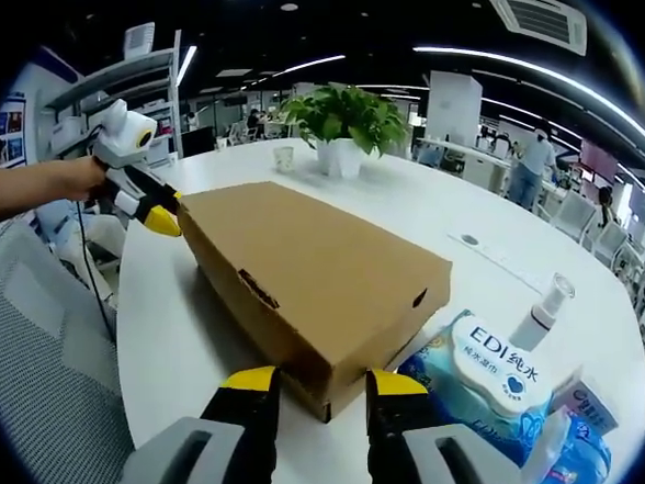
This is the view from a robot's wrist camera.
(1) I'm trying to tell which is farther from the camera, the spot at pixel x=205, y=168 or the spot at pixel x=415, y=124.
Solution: The spot at pixel x=415, y=124.
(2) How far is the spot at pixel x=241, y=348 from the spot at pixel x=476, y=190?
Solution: About 942 mm.
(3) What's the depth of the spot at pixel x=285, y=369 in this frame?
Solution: About 106 mm.
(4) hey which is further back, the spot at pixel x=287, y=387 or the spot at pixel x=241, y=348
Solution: The spot at pixel x=241, y=348.
